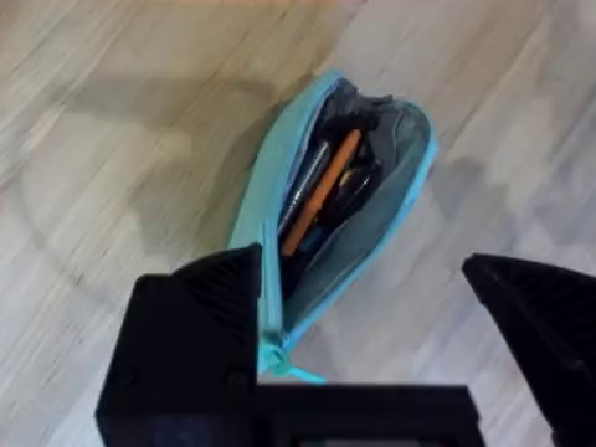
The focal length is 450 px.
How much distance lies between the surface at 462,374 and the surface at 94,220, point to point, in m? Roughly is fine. 0.36
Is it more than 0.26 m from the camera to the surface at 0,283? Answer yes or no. yes
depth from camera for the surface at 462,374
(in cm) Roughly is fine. 44
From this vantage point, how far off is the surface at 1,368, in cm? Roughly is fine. 33
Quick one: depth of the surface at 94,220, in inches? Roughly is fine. 14
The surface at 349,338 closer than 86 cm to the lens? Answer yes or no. yes
